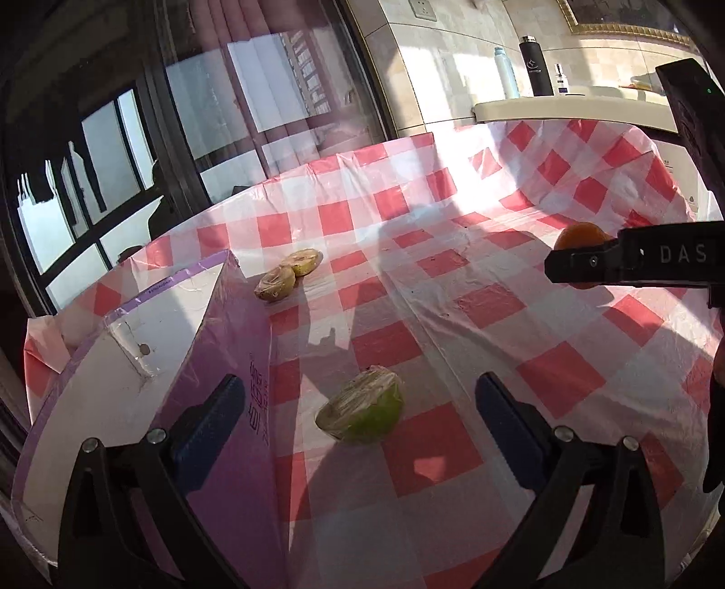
### In terms of depth, which comes first from the camera: the spot at pixel (150, 329) or the spot at pixel (292, 429)?
the spot at pixel (292, 429)

### In terms of depth, which comes first from the camera: the spot at pixel (245, 282) or the spot at pixel (184, 383)?
the spot at pixel (184, 383)

### In terms of depth, which comes first from the camera: the spot at pixel (502, 302) or the spot at pixel (282, 488)?
the spot at pixel (282, 488)

### How far off is the spot at pixel (456, 448) from whoever took this picture (inches)?
6.1 inches

### how far away is the spot at pixel (456, 448) from the spot at pixel (150, 329)
(in inches)
14.9 inches

### How long would a straight line from the spot at pixel (502, 302) to the spot at pixel (245, 282) be (inches)?
10.3 inches

